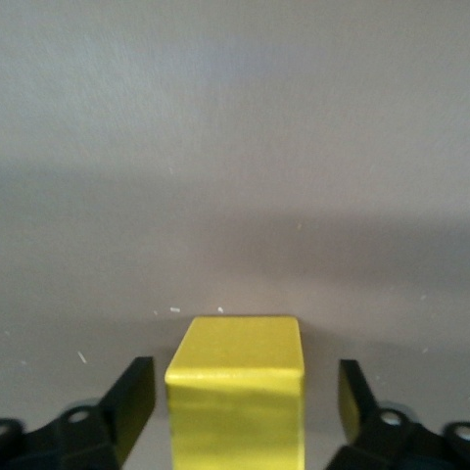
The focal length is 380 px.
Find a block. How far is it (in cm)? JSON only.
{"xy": [236, 369], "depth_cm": 13.5}
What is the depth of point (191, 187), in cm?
17.0
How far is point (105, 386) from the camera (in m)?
0.190
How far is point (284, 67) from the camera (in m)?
0.159
